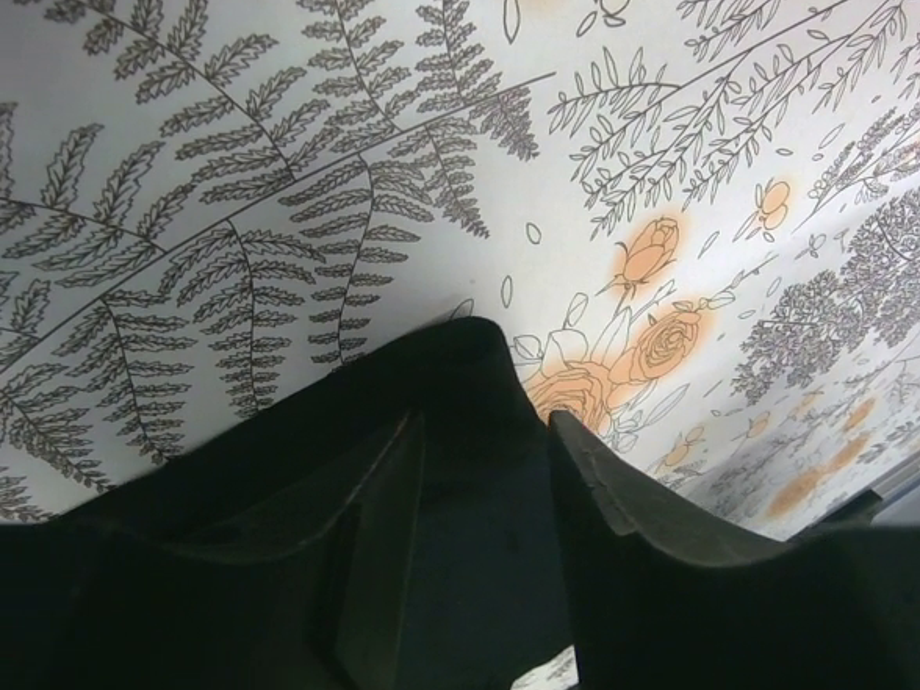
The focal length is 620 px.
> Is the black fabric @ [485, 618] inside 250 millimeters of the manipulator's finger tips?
yes
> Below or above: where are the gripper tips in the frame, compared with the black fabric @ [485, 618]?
above
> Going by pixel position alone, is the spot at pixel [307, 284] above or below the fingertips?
above
